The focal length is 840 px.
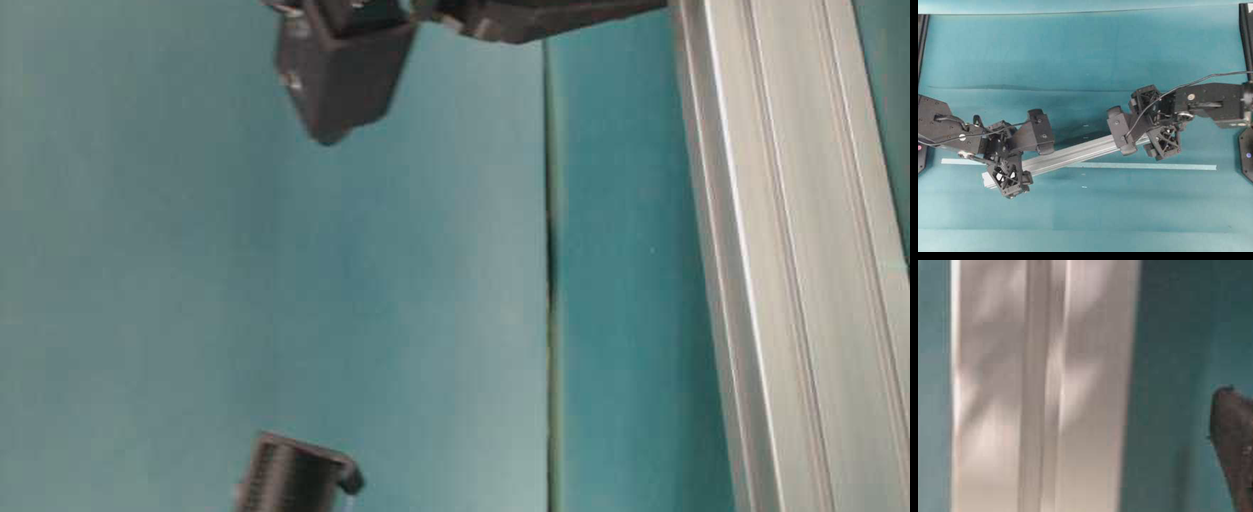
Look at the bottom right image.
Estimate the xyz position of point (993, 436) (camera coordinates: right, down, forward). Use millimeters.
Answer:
(-15, 8, 135)

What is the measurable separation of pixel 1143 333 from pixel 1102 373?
70mm

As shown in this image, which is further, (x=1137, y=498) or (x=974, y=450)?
(x=1137, y=498)

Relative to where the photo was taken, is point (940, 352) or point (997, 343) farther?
point (940, 352)

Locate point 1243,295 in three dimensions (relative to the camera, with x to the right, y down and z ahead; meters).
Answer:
(0.037, -0.021, 0.200)

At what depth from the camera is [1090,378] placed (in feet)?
0.429

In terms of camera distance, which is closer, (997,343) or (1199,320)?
(997,343)

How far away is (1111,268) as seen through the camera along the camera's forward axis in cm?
12.5

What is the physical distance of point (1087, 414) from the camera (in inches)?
5.24

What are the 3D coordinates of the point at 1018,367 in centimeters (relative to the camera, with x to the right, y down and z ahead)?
(-1.1, -0.3, 13.2)

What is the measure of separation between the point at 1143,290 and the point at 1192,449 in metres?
0.044

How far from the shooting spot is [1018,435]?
5.35 inches

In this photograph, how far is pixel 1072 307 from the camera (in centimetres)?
12.7

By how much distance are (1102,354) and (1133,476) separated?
8.9cm

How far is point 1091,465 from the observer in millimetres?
137

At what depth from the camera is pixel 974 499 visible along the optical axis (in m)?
0.139

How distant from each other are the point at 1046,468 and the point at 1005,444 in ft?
0.037

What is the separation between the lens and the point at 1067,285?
0.411ft

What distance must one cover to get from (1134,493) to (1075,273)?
0.102 m

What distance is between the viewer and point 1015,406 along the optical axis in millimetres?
134

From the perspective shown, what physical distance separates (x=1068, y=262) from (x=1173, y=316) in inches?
3.09
